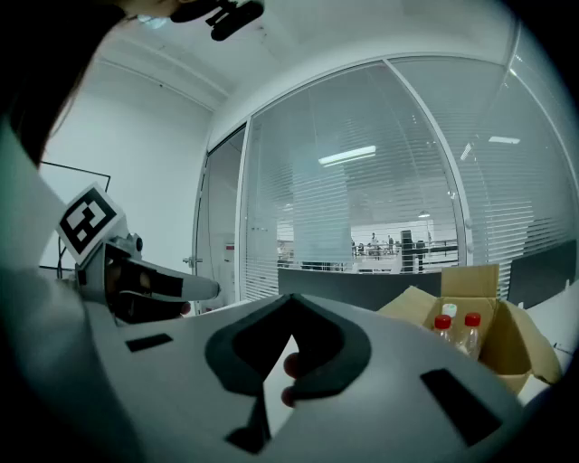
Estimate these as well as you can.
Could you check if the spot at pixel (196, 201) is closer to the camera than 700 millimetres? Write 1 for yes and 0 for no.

0

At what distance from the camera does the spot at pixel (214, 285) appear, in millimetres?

146 millimetres

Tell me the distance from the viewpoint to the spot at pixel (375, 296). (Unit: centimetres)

44.8 centimetres

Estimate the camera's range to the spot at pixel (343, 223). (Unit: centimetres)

63.6 centimetres

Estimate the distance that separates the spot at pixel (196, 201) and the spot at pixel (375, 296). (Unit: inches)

77.7 inches

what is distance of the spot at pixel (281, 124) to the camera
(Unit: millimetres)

897 millimetres

